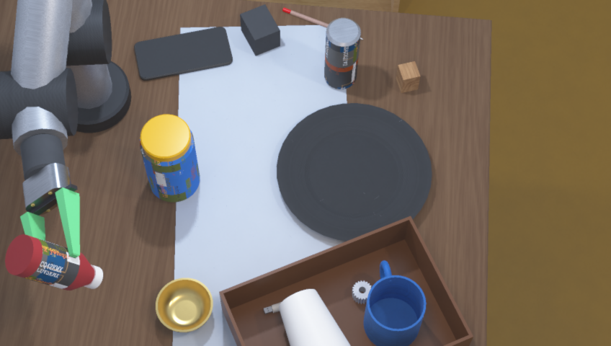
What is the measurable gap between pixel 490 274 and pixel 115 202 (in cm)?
119.4

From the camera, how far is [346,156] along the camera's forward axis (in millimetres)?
1745

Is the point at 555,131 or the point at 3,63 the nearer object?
the point at 3,63

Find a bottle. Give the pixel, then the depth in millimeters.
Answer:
[50,264], 1389 millimeters

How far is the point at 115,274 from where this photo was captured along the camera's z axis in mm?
1657

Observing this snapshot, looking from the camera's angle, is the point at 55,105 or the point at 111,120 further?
the point at 111,120

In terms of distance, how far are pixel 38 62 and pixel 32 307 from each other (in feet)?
1.217

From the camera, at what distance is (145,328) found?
5.316ft

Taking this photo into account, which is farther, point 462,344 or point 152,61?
point 152,61

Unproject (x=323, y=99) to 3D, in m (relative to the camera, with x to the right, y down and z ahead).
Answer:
(0.030, -0.119, 1.797)

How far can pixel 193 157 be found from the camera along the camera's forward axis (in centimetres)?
163.1

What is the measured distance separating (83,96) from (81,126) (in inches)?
2.23

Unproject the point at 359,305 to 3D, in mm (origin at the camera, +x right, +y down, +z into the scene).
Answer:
(79, 195, 1635)

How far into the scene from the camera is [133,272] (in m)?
1.659

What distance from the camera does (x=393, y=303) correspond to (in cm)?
163.3

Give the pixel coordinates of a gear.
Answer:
(359, 288)

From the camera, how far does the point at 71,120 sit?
1555 millimetres

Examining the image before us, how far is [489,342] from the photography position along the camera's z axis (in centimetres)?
256.0

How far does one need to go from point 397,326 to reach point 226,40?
56.0cm
